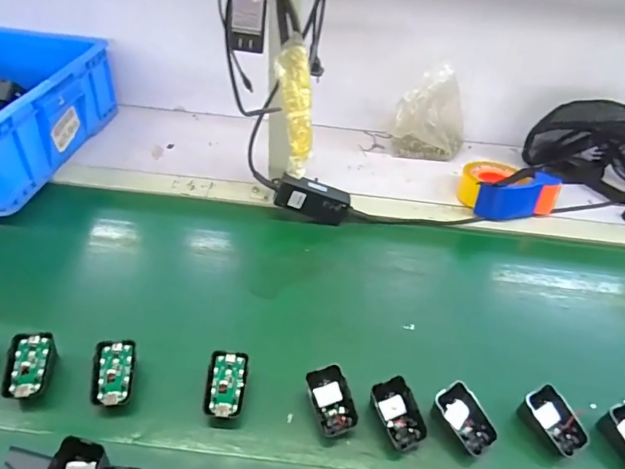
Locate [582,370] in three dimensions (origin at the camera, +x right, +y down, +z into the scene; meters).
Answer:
(0.325, 0.163, 0.537)

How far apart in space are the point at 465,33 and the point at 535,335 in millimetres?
609

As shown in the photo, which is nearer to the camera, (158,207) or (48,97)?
(48,97)

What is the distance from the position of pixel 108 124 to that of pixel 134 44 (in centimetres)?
97.0

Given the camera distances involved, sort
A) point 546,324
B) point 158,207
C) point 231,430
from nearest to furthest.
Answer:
1. point 231,430
2. point 546,324
3. point 158,207

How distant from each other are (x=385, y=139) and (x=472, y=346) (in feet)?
1.695

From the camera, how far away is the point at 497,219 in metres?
0.761

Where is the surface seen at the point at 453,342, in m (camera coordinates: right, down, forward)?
(0.183, 0.140, 0.577)

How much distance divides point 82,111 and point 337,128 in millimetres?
497

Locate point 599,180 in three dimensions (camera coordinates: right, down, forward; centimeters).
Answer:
(56.0, -10.4, 87.3)

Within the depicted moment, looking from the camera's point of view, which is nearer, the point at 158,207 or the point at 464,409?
the point at 464,409

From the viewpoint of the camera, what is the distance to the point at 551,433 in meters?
0.492

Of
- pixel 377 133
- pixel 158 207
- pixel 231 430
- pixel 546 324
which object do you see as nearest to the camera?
pixel 231 430

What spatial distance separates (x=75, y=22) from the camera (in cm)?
157.1

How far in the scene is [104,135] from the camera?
0.903 m

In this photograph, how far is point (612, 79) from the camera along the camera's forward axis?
0.884m

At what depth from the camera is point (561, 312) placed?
0.618 meters

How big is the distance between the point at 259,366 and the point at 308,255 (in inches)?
7.95

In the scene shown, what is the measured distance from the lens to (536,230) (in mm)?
772

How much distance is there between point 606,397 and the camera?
1.644ft

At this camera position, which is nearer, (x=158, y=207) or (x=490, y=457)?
(x=490, y=457)

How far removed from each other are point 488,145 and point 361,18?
1.231 feet

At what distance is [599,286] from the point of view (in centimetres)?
66.7
